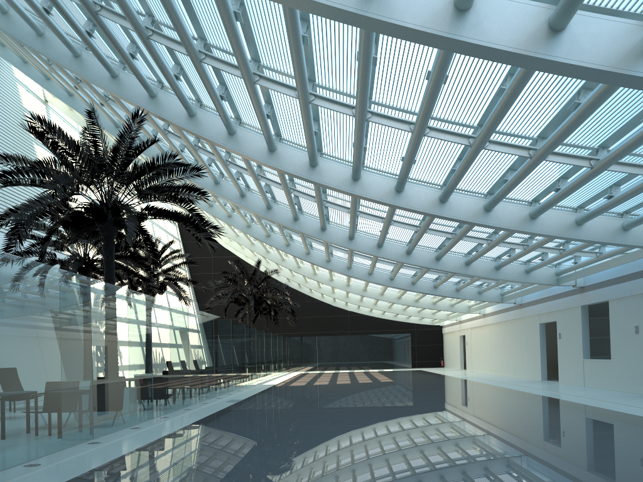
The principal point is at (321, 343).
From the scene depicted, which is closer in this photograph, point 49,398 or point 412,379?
point 49,398

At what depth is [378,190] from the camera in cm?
1165

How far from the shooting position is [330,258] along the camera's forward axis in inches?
939

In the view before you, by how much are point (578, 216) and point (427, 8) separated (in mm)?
7353

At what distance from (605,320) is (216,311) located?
2997cm

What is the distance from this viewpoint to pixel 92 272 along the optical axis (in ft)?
60.4

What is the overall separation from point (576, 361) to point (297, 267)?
1604cm

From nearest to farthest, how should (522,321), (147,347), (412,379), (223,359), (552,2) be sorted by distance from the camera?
(552,2), (147,347), (223,359), (522,321), (412,379)

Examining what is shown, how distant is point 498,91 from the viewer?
7.13 m

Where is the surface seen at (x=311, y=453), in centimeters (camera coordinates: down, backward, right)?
(149, -736, -13)

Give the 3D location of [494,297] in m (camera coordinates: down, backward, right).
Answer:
(-1.94, -23.56, 7.44)

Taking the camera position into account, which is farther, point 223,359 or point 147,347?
point 223,359

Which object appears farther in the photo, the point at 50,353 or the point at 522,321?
the point at 522,321

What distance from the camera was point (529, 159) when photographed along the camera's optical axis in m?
8.78

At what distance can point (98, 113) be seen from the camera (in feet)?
59.6

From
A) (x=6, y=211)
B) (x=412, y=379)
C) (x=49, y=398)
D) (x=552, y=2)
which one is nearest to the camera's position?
(x=552, y=2)

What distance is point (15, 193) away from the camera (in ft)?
65.2

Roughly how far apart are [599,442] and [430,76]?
5.41m

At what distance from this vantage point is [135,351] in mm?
10868

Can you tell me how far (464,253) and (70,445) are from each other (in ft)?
44.0

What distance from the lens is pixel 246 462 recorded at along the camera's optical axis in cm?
684

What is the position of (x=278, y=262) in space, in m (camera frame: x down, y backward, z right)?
(-4.41, -30.07, -2.36)

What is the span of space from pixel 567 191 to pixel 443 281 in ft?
39.3
